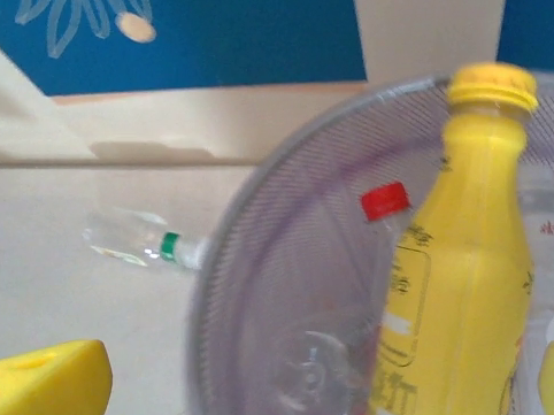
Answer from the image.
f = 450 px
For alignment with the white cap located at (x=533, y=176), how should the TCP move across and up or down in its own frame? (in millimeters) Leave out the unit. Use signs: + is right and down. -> (122, 32)
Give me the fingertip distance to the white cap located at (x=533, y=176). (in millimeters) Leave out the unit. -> 213
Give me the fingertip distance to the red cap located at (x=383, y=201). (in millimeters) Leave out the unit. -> 197
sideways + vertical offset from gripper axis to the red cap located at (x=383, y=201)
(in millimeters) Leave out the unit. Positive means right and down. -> (37, 55)
